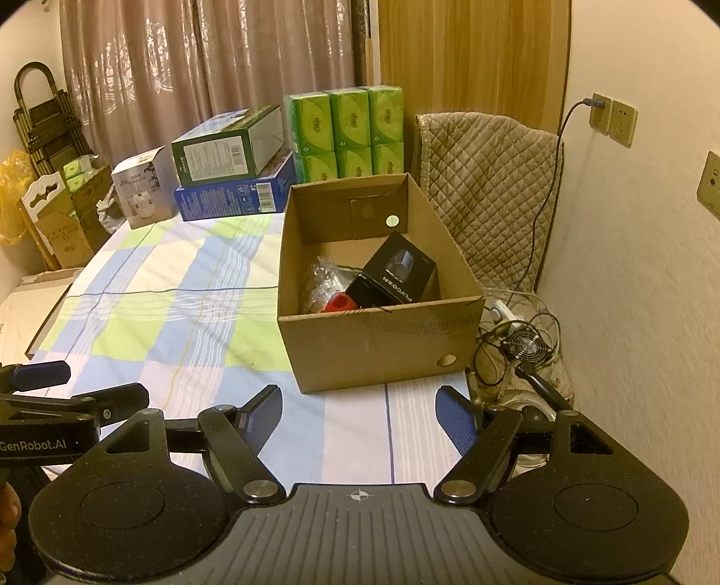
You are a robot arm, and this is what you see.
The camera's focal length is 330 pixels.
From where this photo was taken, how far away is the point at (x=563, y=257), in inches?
32.0 inches.
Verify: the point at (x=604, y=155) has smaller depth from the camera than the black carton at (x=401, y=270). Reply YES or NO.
NO.
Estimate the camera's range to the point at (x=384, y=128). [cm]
67.2 centimeters.
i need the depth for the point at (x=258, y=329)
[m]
0.494 meters.
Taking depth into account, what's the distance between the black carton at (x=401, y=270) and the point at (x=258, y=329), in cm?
23.0 centimeters.
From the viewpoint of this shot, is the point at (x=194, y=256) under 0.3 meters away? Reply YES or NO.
NO.
